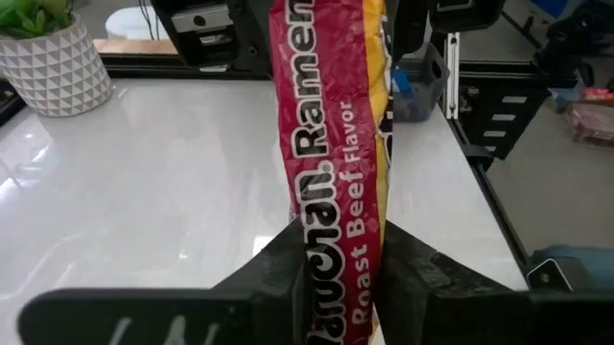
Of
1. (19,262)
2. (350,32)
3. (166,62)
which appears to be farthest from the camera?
(166,62)

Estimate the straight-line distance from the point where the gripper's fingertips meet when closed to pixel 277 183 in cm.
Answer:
31.2

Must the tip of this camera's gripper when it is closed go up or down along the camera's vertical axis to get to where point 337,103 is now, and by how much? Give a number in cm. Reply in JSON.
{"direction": "up", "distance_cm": 3.7}

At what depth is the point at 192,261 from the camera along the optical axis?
33.6 cm

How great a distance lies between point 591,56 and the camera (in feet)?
1.849

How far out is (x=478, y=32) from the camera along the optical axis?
290.5 centimetres

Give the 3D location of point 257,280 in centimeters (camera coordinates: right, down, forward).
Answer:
(-1.0, 2.1, 6.1)

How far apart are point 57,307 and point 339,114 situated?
0.208 feet

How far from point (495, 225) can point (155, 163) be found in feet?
1.487

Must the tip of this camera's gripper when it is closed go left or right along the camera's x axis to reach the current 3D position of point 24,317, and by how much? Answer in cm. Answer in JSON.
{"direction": "left", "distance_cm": 4.3}

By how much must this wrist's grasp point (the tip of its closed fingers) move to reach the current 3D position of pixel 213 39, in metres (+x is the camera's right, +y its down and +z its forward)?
(-0.068, -0.101, 0.077)

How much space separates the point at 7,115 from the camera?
504 mm

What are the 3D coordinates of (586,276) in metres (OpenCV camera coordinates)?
(0.248, 0.091, 0.275)

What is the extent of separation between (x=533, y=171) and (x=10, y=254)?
204.7 centimetres

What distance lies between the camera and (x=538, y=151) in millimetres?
1790

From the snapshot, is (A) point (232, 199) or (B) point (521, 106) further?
(B) point (521, 106)

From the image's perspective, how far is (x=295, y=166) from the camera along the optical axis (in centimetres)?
7.9

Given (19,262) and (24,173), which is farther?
(24,173)

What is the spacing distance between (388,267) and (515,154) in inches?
80.91

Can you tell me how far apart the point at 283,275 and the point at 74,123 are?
23.26 inches

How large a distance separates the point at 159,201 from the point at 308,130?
1.216ft

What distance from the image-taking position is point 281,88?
0.256 ft

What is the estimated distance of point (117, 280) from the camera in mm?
319

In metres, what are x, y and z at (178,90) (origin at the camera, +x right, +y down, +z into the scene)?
(-0.243, -0.158, 0.575)

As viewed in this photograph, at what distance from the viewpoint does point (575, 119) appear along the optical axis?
191.7 cm

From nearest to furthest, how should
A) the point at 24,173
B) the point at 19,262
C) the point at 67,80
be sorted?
the point at 19,262, the point at 24,173, the point at 67,80
